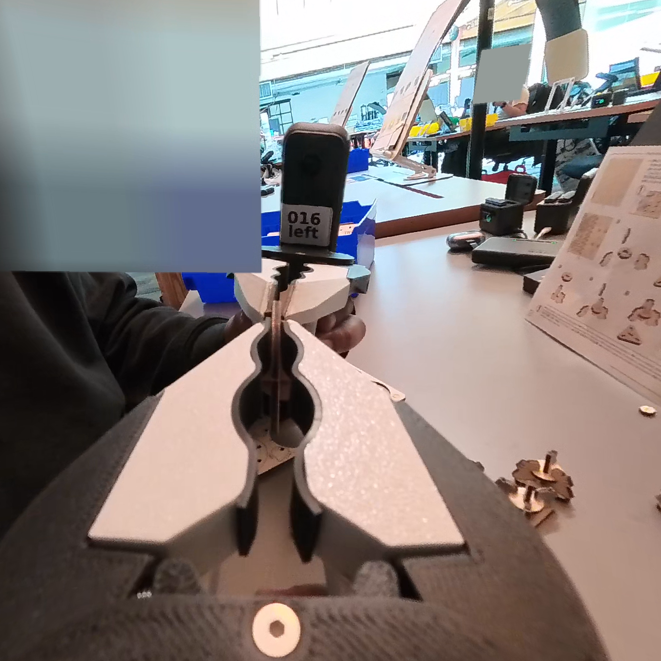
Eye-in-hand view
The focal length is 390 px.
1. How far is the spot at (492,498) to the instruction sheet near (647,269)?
35.7 cm.
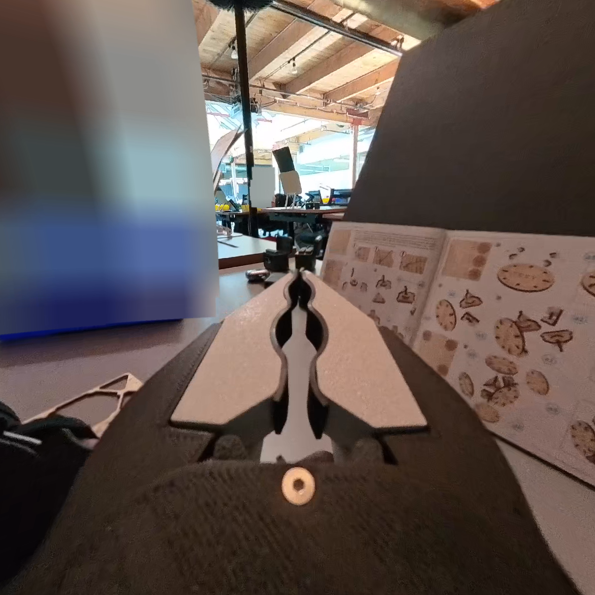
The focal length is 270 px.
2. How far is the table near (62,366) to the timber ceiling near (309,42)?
572.6 cm.
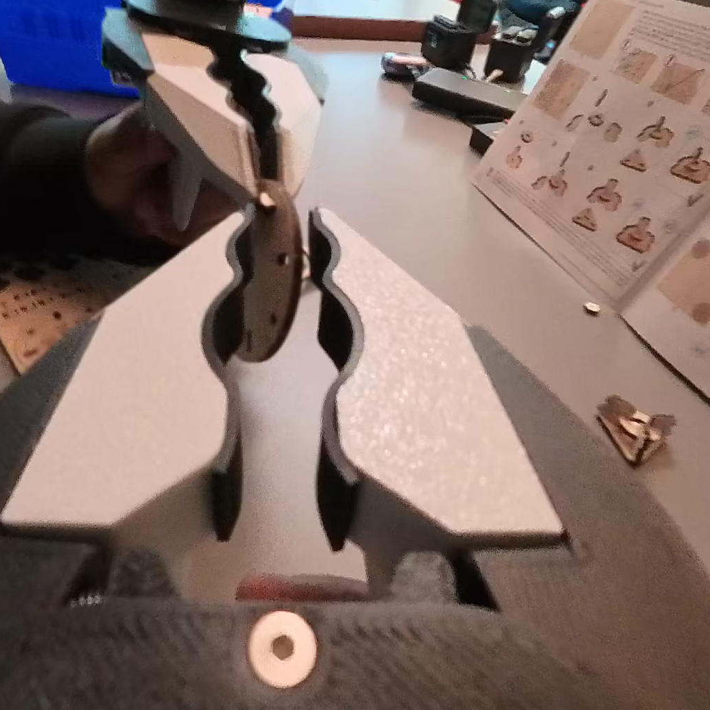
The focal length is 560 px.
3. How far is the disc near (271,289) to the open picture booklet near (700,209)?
29.3 cm.
